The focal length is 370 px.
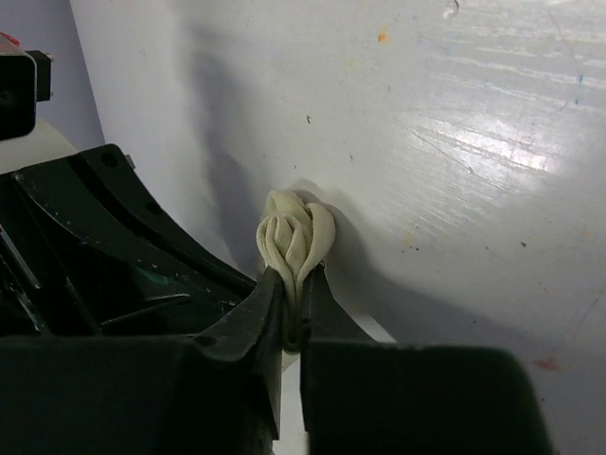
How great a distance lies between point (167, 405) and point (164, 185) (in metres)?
0.333

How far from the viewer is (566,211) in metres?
0.076

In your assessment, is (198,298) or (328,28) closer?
(328,28)

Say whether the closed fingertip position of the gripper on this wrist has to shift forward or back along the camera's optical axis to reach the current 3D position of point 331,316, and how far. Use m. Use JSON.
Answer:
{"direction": "back", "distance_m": 0.058}

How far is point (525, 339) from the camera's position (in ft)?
0.300

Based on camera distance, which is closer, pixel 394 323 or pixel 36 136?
pixel 394 323

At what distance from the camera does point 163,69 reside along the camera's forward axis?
0.824 ft

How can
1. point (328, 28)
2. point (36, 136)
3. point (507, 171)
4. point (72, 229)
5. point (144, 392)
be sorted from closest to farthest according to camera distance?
point (144, 392), point (507, 171), point (328, 28), point (72, 229), point (36, 136)

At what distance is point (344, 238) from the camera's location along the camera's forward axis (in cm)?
14.0

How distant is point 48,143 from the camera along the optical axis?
18.5 centimetres

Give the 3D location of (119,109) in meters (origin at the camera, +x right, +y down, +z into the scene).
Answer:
(-0.208, -0.126, 0.402)

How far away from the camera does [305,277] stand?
0.415 ft

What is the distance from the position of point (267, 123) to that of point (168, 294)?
8.8cm

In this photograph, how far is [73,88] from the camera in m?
0.533

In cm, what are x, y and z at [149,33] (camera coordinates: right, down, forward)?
(-11.1, -13.2, 25.3)

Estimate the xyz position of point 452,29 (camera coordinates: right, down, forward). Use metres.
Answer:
(0.032, -0.044, 0.084)

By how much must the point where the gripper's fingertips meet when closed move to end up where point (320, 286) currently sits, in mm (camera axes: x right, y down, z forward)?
(8, 0, -34)

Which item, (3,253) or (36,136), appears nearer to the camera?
(3,253)

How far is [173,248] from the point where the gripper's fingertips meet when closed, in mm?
62

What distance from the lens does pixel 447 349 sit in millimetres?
33

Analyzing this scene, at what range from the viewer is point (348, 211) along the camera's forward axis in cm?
13.3

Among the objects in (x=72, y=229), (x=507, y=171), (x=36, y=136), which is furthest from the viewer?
(x=36, y=136)

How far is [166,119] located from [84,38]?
0.282m

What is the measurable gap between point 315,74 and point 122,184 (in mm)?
113

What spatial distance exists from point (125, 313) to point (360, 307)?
0.114 metres

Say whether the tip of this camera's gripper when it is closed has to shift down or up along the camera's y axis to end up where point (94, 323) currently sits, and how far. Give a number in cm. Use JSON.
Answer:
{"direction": "down", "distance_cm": 2.6}

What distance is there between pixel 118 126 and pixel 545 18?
463 mm
